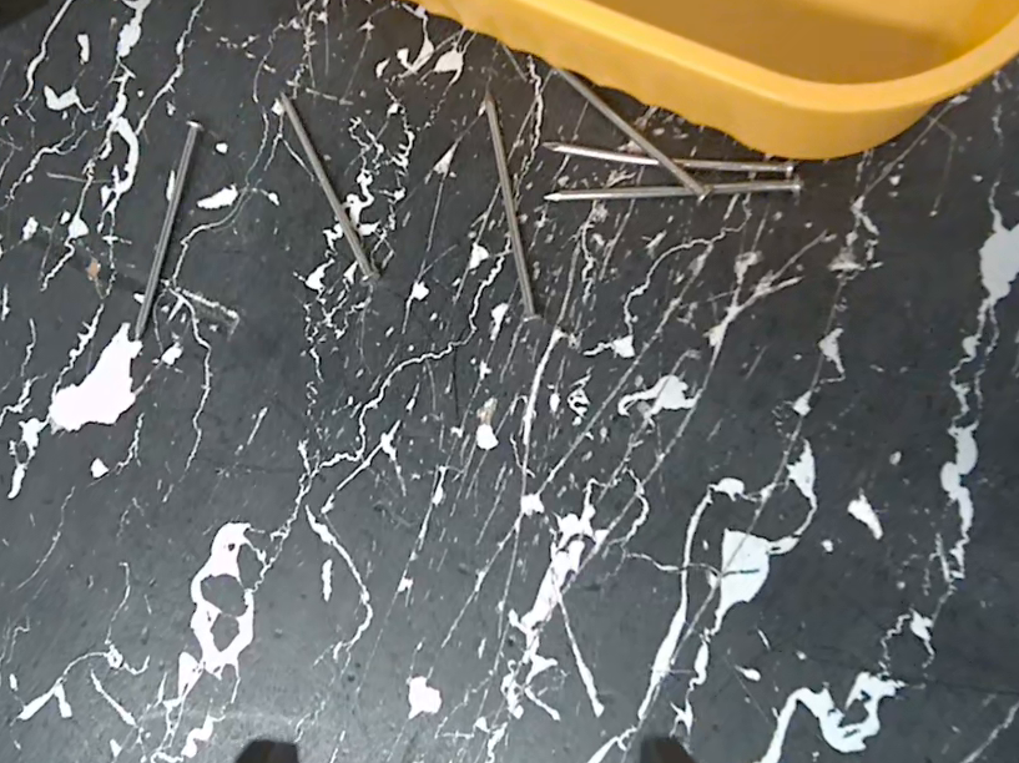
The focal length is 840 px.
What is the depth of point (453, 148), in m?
0.278
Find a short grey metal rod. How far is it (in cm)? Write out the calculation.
Position in the image: (288, 109)
Opposite edges: (279, 94), (373, 278)
Size in the image = sqrt((373 - 279)^2 + (278 - 94)^2) = 207 px
Real size ≈ 7.4 cm
Distance from the camera = focal length * real size / size in the image = 840 * 7.4 / 207 = 30.0 cm
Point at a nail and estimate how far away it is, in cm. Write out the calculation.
Position in the image: (679, 181)
Opposite edges: (560, 70), (703, 194)
Size in the image = sqrt((703 - 560)^2 + (194 - 70)^2) = 189 px
Real size ≈ 6.0 cm
Distance from the camera = focal length * real size / size in the image = 840 * 6.0 / 189 = 26.7 cm
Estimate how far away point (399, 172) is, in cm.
28.2
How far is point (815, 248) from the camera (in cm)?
24.4
